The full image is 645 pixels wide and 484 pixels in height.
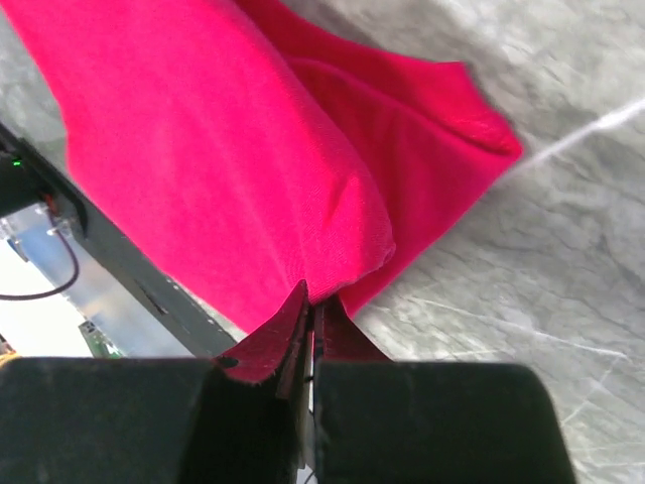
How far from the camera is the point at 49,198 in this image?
0.486 meters

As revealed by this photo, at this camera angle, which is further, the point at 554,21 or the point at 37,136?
the point at 37,136

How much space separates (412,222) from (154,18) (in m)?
0.146

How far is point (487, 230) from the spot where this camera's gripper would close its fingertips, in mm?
72

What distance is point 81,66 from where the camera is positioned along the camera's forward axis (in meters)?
0.233

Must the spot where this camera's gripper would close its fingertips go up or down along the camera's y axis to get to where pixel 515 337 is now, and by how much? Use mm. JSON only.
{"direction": "down", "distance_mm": 25}

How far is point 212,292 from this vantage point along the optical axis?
10.70 inches

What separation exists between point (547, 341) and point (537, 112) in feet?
0.321

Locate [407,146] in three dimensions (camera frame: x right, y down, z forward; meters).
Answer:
(0.029, -0.035, 0.150)

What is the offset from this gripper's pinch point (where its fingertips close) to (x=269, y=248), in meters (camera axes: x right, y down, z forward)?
(-0.028, -0.014, 0.067)

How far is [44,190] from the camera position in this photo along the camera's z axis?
480mm

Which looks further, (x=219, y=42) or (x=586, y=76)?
(x=219, y=42)

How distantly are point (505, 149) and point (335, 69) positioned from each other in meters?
0.069

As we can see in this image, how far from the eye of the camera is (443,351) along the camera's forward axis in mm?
211

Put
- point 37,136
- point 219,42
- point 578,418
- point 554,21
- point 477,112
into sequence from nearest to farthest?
point 554,21 < point 477,112 < point 219,42 < point 578,418 < point 37,136

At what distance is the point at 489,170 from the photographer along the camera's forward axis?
0.449 feet

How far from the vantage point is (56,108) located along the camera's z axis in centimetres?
35.5

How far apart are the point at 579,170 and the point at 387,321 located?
0.429 ft

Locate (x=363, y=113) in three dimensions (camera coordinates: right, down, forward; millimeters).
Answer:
(13, -49, 154)

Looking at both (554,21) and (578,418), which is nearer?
(554,21)

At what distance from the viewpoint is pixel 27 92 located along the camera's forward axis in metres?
0.378

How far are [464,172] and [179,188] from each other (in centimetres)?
17.2

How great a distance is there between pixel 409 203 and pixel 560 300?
0.070 m

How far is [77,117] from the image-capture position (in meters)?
0.264

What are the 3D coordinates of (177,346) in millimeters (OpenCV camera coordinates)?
(-200, 139, 516)

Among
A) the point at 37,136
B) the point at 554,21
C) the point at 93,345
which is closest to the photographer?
the point at 554,21

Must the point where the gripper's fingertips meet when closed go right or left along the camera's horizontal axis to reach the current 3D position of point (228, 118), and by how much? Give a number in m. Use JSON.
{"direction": "left", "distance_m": 0.042}
